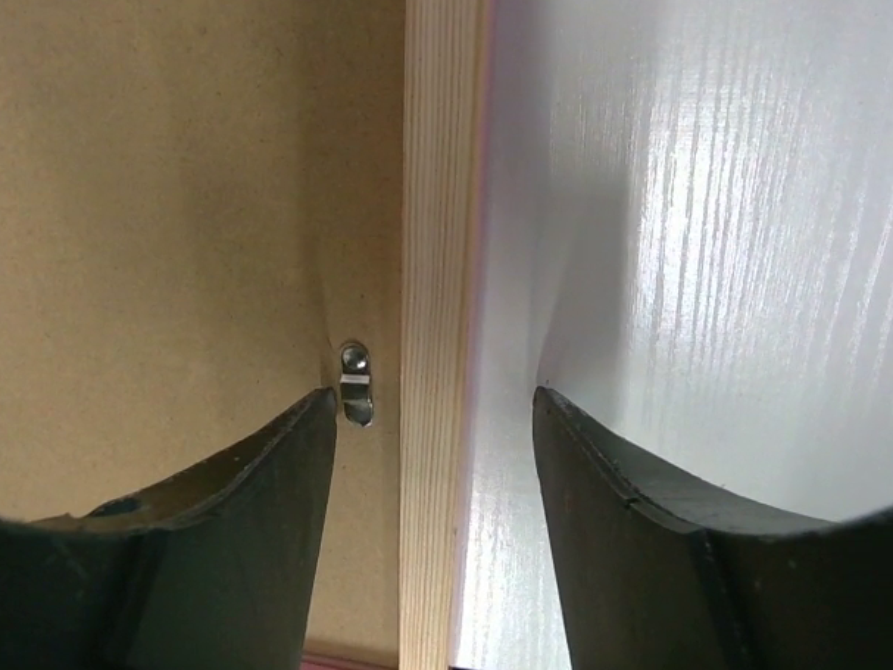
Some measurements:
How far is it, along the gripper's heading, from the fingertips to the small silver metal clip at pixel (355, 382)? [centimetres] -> About 0.6 cm.
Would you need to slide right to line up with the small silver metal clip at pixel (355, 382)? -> Nope.
